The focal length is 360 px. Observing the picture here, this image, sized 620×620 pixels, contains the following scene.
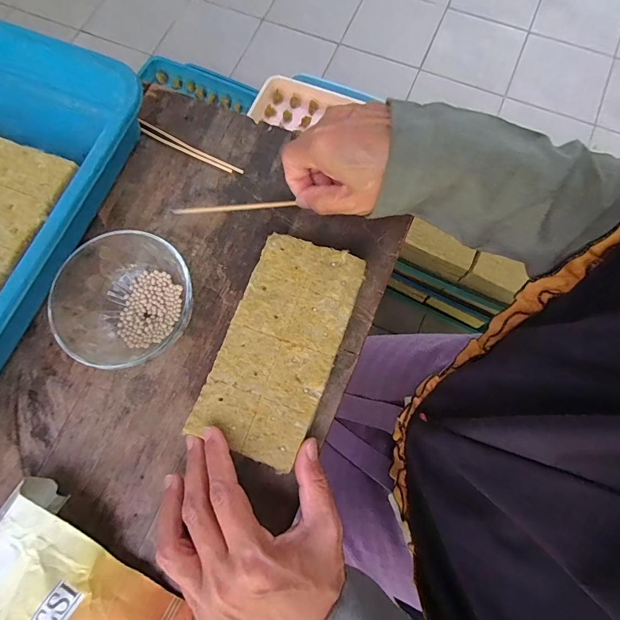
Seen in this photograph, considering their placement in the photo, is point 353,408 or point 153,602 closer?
point 153,602

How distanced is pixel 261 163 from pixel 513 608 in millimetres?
358

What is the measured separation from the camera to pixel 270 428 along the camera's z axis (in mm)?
234

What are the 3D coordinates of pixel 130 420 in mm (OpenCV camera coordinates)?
(-129, 79, 259)

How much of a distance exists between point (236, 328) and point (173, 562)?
0.139 m

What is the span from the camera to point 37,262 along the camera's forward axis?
0.775 ft

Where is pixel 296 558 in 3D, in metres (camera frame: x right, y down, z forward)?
(-0.007, 0.141, 0.204)

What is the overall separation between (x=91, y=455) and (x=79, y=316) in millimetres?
98

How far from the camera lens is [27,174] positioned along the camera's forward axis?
254mm

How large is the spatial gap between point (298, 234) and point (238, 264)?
53 millimetres

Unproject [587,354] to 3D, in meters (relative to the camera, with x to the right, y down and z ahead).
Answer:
(0.170, 0.028, 0.221)

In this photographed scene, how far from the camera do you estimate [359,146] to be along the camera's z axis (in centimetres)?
21.9

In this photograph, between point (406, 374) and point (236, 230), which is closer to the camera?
point (236, 230)

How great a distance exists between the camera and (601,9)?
123.3cm

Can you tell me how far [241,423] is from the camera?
23.5 centimetres

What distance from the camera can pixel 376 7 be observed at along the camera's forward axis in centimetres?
128.9

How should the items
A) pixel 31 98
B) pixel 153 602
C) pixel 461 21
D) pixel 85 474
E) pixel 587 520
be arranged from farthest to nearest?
pixel 461 21 > pixel 31 98 > pixel 85 474 > pixel 153 602 > pixel 587 520

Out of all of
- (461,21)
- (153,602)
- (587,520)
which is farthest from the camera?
(461,21)

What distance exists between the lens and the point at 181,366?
266 millimetres

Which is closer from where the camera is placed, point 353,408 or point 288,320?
point 288,320

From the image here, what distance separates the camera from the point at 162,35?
4.159 feet

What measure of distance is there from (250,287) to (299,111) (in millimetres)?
879

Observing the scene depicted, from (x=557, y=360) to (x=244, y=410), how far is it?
0.210 m
